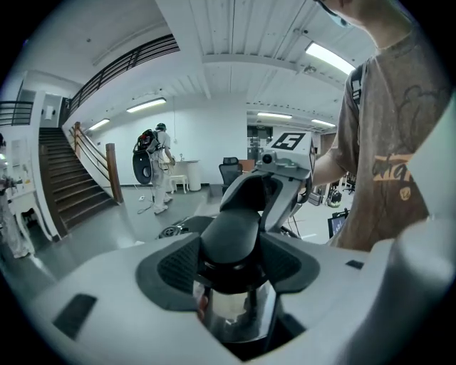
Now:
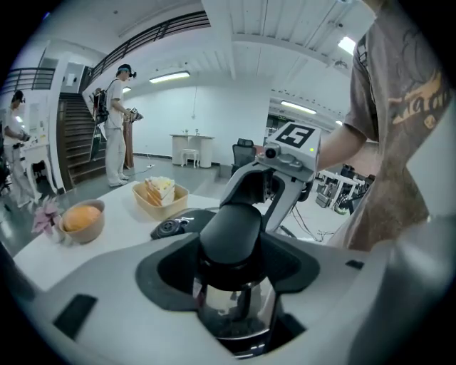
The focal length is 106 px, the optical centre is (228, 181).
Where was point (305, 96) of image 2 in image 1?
[279, 103]
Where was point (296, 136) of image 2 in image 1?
moved
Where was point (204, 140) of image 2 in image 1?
[190, 163]
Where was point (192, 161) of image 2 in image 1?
[181, 185]
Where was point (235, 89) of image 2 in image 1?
[212, 109]
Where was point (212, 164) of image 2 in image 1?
[202, 185]
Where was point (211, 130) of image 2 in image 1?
[195, 152]
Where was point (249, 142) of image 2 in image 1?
[233, 159]
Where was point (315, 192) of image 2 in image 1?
hidden
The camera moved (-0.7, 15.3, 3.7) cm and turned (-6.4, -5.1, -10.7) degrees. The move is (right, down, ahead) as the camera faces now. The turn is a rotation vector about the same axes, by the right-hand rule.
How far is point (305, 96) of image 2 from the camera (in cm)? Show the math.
Same point in image 1: (279, 103)
Lens distortion: too large to triangulate
Depth ≈ 235.2 cm
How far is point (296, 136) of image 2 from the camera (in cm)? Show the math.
Same point in image 1: it moved, so can't triangulate
Depth ≈ 15.0 cm
